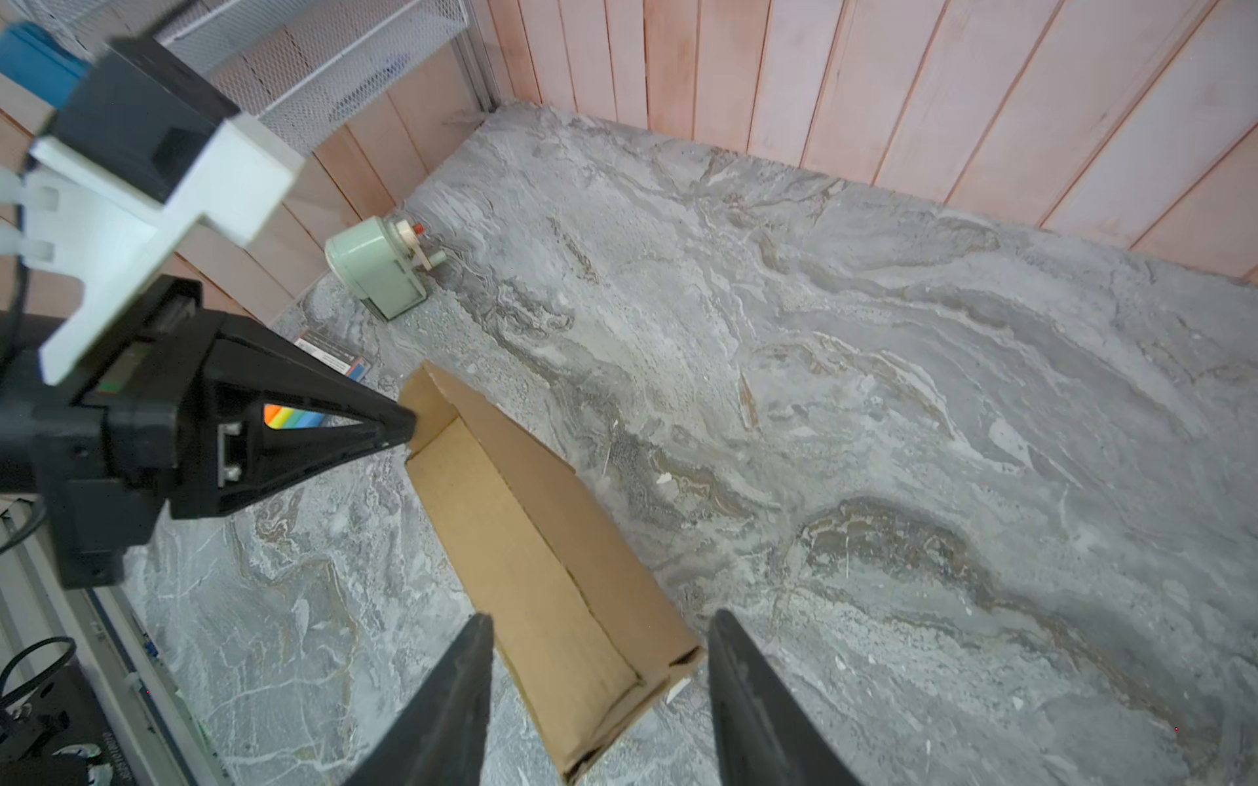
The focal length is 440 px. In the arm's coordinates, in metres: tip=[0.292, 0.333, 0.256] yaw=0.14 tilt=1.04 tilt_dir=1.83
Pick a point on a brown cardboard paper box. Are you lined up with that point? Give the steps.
Brown cardboard paper box: at (596, 642)
Spot straight below the gripper: (632, 652)
Gap right in the picture ≈ -0.014 m
Gap up in the picture ≈ 0.004 m
Picture right, in the arm's axes = (cos(yaw), sin(yaw)) = (cos(0.14), sin(0.14)) = (0.990, 0.140)
Picture up, in the arm's axes = (-sin(yaw), cos(yaw)) = (-0.140, 0.990)
Move = gap right × picture right + gap up × picture up = -0.014 × (0.990, 0.140) + 0.004 × (-0.140, 0.990) = (-0.014, 0.002) m
New position = tip + move = (0.292, 0.333) + (-0.014, 0.002) = (0.278, 0.335) m
Distance to move = √((-0.014)² + 0.002²) = 0.014 m
Lined up (within 0.02 m)? 0.014 < 0.02, so yes
